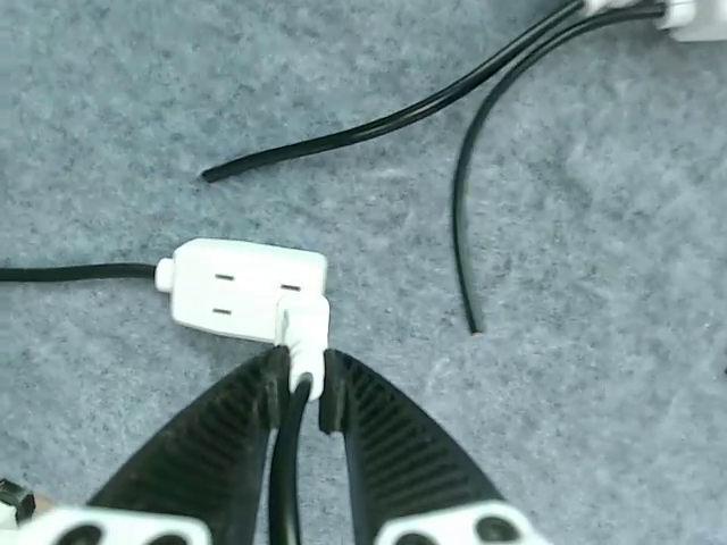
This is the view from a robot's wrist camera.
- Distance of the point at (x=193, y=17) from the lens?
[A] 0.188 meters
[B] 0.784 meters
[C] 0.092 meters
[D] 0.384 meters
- [A] 0.188 meters
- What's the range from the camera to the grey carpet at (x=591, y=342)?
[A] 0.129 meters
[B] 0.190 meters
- [B] 0.190 meters
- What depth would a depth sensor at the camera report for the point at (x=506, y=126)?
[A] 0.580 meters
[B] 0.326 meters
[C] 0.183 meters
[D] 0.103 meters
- [C] 0.183 meters
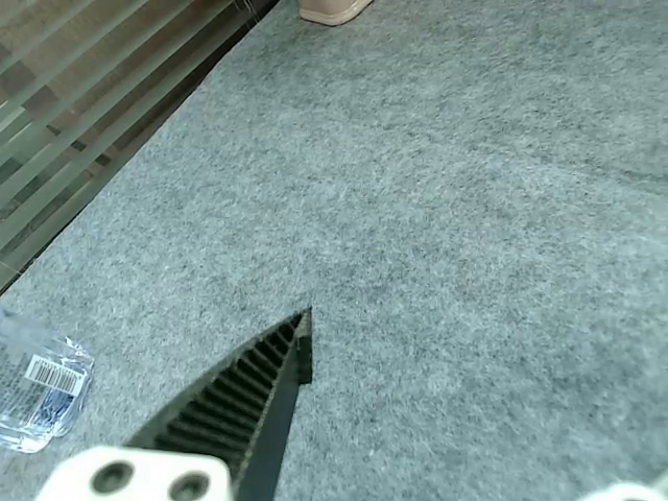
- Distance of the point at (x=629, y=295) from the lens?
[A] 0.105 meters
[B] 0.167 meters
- [B] 0.167 meters
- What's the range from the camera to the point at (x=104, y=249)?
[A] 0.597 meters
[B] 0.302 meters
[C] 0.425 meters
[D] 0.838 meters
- [B] 0.302 meters
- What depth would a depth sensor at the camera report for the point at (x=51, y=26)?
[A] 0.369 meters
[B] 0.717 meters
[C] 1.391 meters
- [A] 0.369 meters
